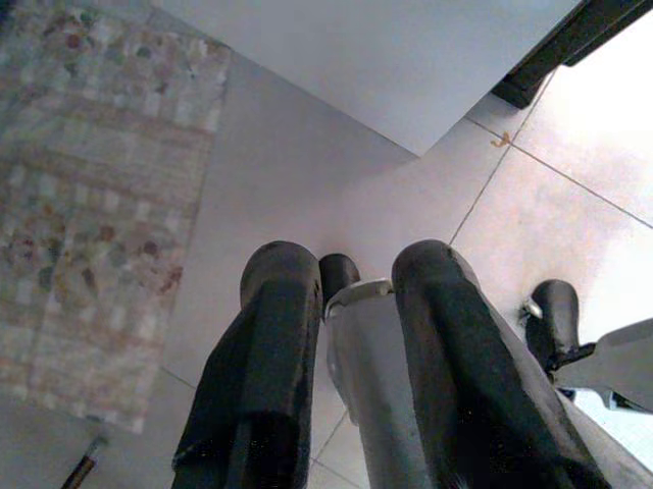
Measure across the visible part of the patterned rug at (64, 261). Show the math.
Physical size ≈ 59.9 cm
Edges: (31, 400), (123, 22)
Size in pixels = sqrt((123 - 31)^2 + (400 - 22)^2) = 389 px
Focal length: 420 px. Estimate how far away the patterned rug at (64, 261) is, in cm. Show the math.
Distance from the camera = focal length * physical size / size in pixels = 420 * 59.9 / 389 = 64.7 cm
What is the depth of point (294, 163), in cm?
62.2
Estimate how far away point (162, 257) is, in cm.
63.3
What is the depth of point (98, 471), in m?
0.638
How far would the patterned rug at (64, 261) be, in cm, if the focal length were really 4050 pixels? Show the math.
Distance from the camera = focal length * physical size / size in pixels = 4050 * 59.9 / 389 = 623.6 cm
